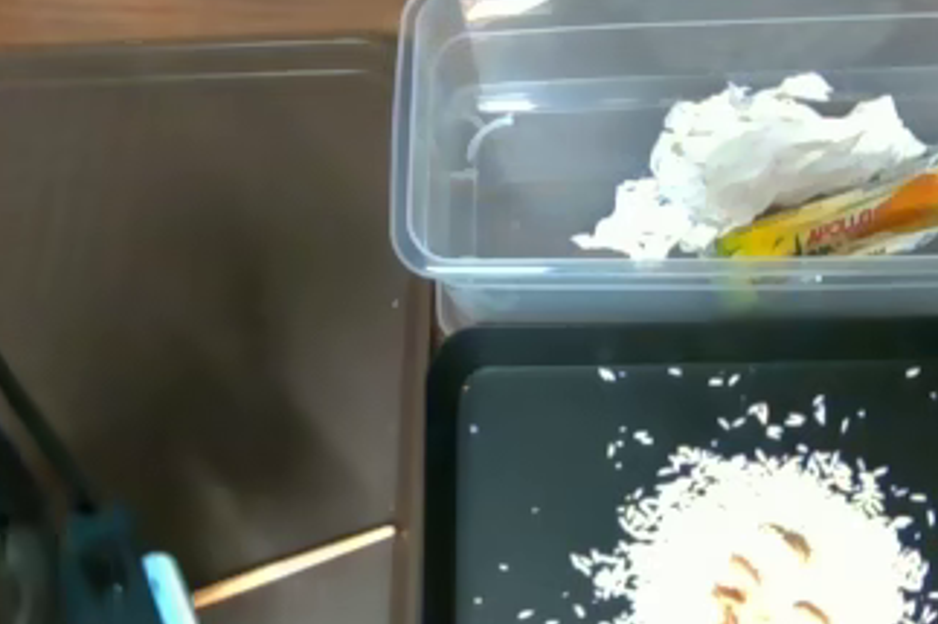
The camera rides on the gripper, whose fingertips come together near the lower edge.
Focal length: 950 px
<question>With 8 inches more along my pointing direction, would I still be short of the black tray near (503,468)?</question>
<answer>Yep.</answer>
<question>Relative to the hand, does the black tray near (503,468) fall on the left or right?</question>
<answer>Right.</answer>
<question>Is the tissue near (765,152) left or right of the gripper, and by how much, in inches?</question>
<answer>Right by 5.4 inches.</answer>
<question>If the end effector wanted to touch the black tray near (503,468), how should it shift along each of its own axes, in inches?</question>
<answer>Right by 0.6 inches, down by 7.5 inches, forward by 10.9 inches.</answer>
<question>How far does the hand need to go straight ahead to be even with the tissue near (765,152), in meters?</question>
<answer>0.349 meters.</answer>
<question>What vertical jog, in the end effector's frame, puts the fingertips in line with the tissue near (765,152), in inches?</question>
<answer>Down by 2.5 inches.</answer>
